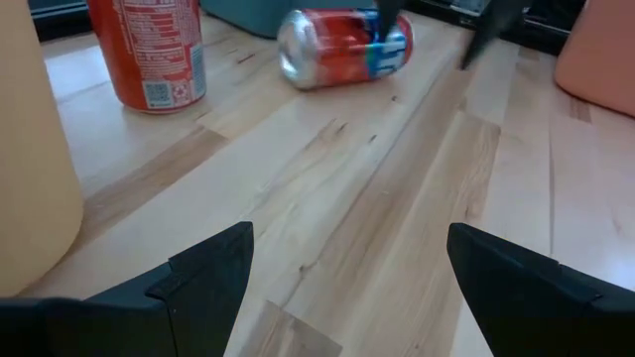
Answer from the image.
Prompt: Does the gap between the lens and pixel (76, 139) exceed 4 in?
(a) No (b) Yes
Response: (b)

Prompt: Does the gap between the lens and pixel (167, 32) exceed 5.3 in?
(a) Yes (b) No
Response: (a)

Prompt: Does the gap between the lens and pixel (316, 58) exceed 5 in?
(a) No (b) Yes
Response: (b)

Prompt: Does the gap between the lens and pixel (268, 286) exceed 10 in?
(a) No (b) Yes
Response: (a)

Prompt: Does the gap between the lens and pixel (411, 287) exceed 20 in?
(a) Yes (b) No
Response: (b)

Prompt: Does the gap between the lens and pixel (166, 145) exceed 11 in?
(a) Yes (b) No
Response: (b)

